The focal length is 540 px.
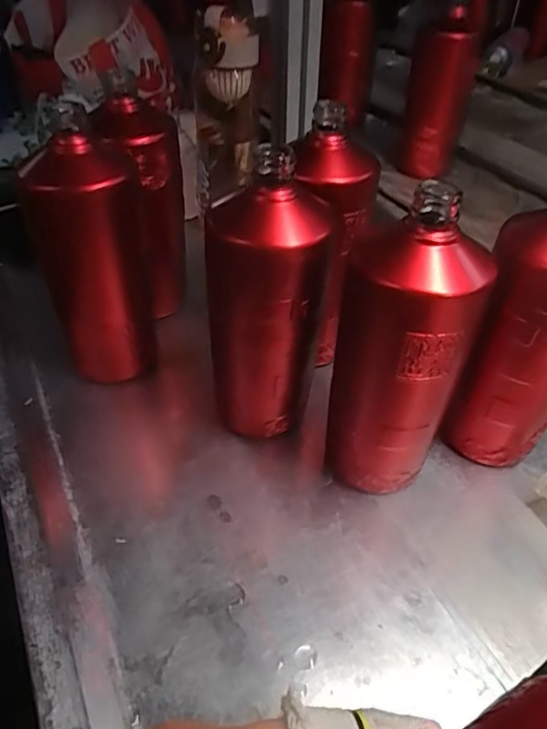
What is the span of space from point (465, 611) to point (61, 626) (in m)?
0.244

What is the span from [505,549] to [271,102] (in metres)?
0.591

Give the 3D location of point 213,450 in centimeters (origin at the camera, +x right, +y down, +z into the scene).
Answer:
(-4.8, 6.9, 43.1)

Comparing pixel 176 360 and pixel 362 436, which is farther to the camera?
pixel 176 360

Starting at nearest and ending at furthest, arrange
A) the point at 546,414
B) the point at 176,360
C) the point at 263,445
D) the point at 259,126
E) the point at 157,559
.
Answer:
the point at 157,559, the point at 546,414, the point at 263,445, the point at 176,360, the point at 259,126

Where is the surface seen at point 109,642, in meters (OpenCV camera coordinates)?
(-0.095, 0.161, 0.311)

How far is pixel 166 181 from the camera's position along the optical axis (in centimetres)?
48.5

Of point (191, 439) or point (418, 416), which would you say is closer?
point (418, 416)

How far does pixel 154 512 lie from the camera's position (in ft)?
1.251

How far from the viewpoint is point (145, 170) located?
0.464m

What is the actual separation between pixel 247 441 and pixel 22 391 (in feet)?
0.655

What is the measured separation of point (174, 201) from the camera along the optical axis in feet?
1.672

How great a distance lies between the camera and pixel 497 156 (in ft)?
2.872

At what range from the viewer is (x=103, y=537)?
0.366 m

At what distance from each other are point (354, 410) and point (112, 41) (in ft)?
3.026

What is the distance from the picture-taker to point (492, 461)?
1.380ft

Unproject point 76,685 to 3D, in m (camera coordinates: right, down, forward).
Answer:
(-0.107, 0.174, 0.292)

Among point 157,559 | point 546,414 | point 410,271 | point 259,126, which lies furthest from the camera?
point 259,126

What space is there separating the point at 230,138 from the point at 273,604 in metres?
0.578

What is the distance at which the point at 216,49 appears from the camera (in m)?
0.619

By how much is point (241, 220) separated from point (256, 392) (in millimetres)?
126

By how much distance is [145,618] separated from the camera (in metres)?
0.324

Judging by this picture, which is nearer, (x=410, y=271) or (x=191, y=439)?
(x=410, y=271)
